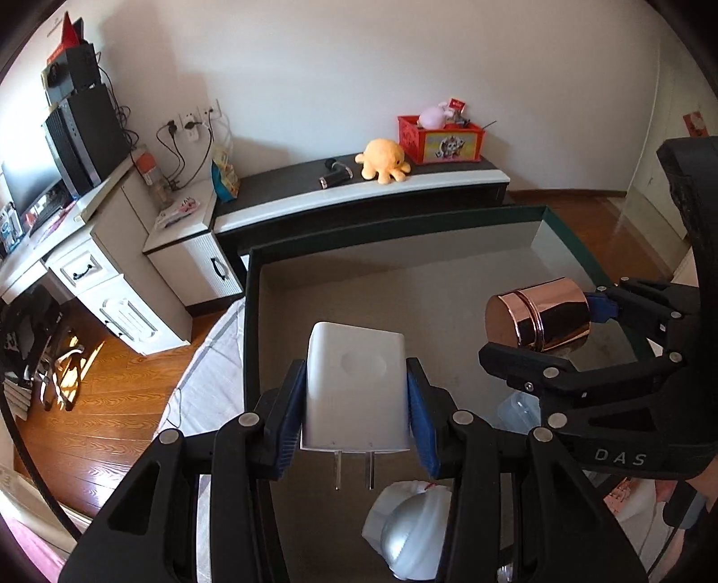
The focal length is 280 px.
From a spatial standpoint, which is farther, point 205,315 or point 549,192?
point 549,192

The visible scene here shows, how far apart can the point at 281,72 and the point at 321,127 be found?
0.996 ft

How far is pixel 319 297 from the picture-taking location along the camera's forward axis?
227mm

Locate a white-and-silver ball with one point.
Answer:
(413, 534)

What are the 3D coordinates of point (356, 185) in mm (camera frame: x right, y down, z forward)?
(16, -385, 920)

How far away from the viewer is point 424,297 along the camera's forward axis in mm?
227

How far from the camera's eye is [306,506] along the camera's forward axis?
0.129 metres

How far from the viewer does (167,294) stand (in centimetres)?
92.9

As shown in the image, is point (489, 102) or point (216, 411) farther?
point (489, 102)

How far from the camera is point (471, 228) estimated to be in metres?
0.223

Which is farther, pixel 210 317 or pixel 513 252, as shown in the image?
pixel 210 317

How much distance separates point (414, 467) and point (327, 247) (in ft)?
0.556

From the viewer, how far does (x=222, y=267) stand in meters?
0.948

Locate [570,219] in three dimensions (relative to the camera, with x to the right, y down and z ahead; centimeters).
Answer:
(150.8, -52.2, 141.6)

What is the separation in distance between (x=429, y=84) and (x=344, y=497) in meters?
1.350

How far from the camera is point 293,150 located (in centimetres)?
104.6

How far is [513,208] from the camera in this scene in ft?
0.698

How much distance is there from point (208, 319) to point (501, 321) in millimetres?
1218
